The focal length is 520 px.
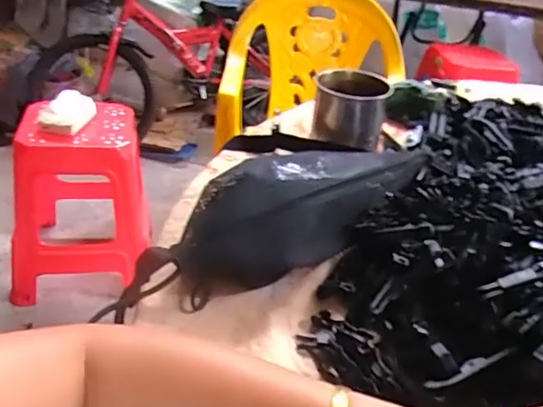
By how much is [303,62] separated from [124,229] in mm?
797

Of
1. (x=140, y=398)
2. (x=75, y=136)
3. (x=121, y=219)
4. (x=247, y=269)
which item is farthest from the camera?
(x=121, y=219)

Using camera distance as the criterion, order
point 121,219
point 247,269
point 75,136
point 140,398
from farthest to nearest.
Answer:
point 121,219 > point 75,136 > point 247,269 > point 140,398

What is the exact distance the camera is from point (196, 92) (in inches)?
85.94

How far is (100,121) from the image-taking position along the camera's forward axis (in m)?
1.32

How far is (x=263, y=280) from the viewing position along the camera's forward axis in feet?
1.48

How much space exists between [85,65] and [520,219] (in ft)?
5.99

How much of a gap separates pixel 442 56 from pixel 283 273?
5.883ft

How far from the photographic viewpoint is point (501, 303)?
0.37m

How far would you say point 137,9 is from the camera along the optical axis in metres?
1.79

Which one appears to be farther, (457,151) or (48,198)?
(48,198)

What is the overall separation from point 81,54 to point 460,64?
4.636 feet

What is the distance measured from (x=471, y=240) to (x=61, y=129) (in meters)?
1.05

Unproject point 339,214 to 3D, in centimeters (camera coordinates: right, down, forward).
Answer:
(6.3, 1.0, 47.8)

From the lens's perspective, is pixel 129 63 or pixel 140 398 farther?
pixel 129 63

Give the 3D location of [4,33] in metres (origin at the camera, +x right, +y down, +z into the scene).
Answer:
(-0.905, -0.579, 1.767)

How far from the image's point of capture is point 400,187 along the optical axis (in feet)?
1.74

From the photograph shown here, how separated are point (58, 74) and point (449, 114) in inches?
61.29

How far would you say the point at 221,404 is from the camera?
0.30 metres

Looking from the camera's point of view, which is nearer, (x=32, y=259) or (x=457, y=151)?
(x=457, y=151)

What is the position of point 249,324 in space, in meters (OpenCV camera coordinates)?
(-0.018, 0.098, 0.419)

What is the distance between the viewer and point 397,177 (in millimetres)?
515

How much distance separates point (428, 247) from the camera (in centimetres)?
41.7
